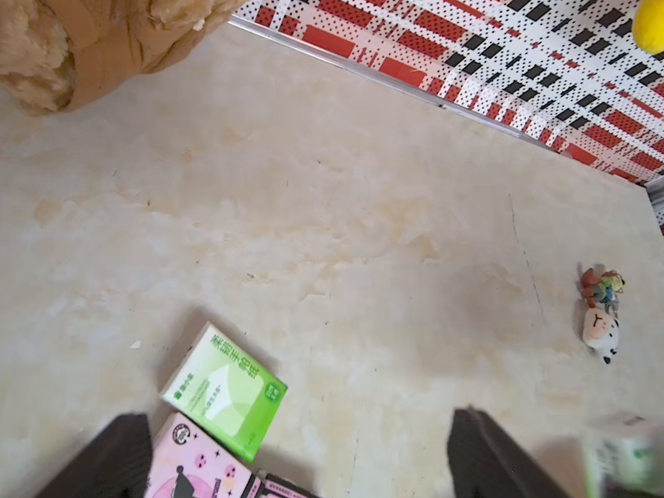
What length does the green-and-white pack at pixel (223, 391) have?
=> 73 mm
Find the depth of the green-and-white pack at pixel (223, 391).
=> 285 mm
